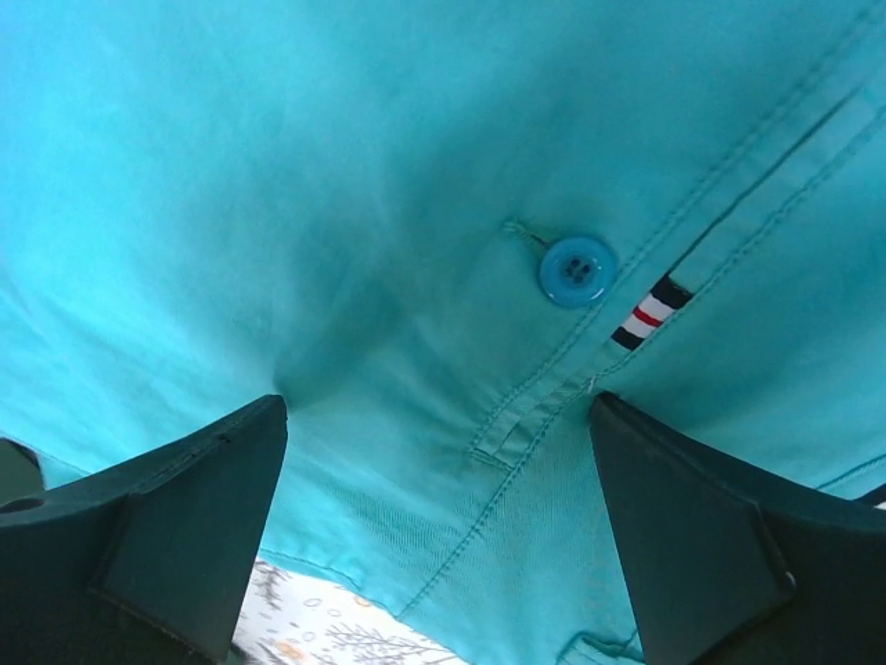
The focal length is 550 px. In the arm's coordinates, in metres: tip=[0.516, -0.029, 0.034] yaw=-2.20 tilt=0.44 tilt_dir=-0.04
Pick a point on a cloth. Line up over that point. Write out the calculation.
Cloth: at (299, 200)
Where the gripper would land: (438, 408)
Offset right in the picture ≈ -0.033 m
Offset up in the picture ≈ 0.055 m
Picture right, in the arm's axes = (cos(yaw), sin(yaw)) = (cos(-2.20), sin(-2.20)) = (-0.589, -0.808)
Picture up, in the arm's axes = (-sin(yaw), cos(yaw)) = (0.808, -0.589)
Move = offset right * picture right + offset up * picture up = -0.033 * (-0.589, -0.808) + 0.055 * (0.808, -0.589) = (0.064, -0.006) m
Goal = tip + move = (0.516, -0.029) + (0.064, -0.006) = (0.580, -0.035) m
Length of the move = sqrt(0.064^2 + (-0.006)^2) = 0.064 m
Lined up already (within 0.02 m)? 0.064 >= 0.02, so no
